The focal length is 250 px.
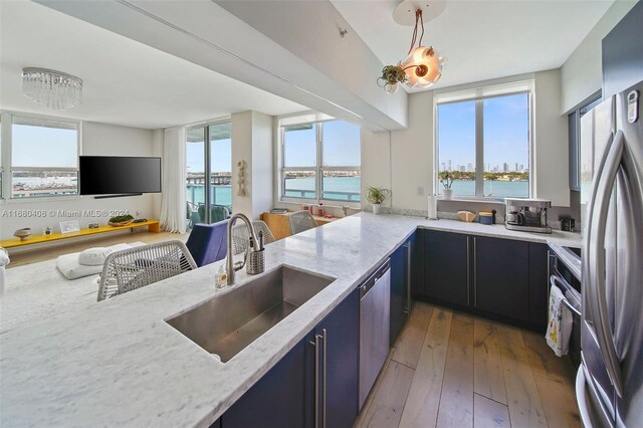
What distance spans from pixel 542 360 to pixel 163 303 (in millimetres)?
2601

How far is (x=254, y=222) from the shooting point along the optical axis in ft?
6.84

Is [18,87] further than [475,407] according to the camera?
Yes

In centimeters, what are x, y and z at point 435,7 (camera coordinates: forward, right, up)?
(160, 72, 130)

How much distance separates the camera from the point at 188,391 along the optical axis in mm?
590

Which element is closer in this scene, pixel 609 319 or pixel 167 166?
pixel 609 319

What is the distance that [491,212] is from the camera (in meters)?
2.88

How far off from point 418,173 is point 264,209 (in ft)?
9.48

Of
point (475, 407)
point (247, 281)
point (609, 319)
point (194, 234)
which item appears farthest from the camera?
point (194, 234)

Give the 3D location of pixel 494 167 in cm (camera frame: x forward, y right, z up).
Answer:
(301, 205, 55)

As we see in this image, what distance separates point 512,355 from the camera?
2.00 m

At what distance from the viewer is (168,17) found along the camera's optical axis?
3.40 feet

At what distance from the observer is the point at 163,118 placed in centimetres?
528

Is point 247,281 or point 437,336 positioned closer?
point 247,281

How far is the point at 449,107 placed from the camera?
10.6ft

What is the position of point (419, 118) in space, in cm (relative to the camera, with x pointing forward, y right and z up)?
(326, 125, 123)

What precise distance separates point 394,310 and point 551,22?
7.94 feet

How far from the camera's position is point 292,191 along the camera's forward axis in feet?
16.4

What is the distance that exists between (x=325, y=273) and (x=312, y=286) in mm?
120

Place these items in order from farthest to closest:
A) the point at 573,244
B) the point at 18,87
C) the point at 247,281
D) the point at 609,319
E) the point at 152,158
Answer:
the point at 152,158, the point at 18,87, the point at 573,244, the point at 247,281, the point at 609,319

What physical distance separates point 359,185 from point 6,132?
20.8 feet

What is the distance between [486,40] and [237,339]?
2.81m

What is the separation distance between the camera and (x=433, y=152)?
3.24 m
